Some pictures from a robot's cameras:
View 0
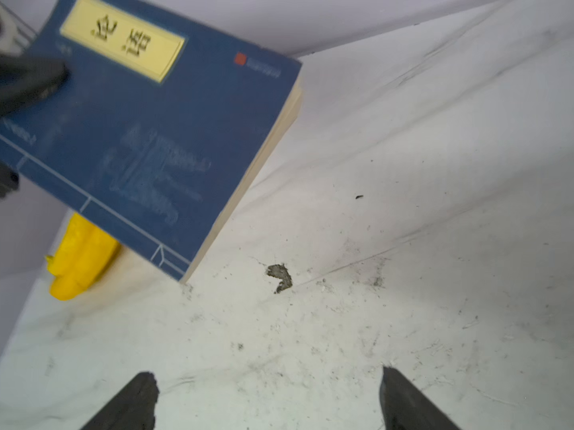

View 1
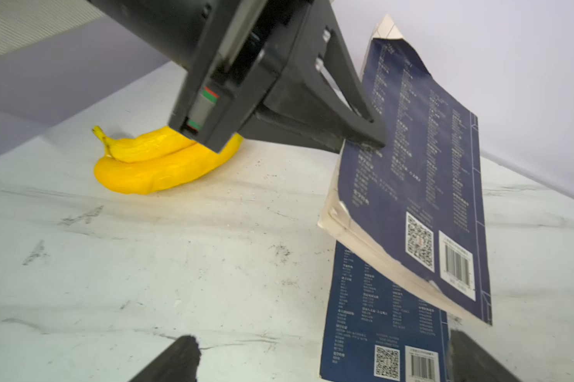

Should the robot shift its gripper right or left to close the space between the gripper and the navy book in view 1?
right
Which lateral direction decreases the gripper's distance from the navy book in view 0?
left
